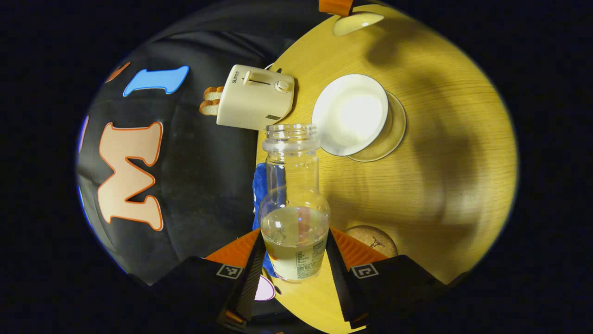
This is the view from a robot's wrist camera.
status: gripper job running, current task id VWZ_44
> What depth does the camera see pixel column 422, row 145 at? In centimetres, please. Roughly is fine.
Around 10 cm
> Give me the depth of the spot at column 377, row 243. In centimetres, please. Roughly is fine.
Around 12 cm
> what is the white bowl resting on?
the wooden table
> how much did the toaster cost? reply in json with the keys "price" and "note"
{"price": null, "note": "can't tell the price from a photo"}
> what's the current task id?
VWZ_44
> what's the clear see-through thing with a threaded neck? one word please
bottle
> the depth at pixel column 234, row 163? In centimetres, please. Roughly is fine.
Around 45 cm
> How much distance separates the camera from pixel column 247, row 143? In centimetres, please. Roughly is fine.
Around 49 cm
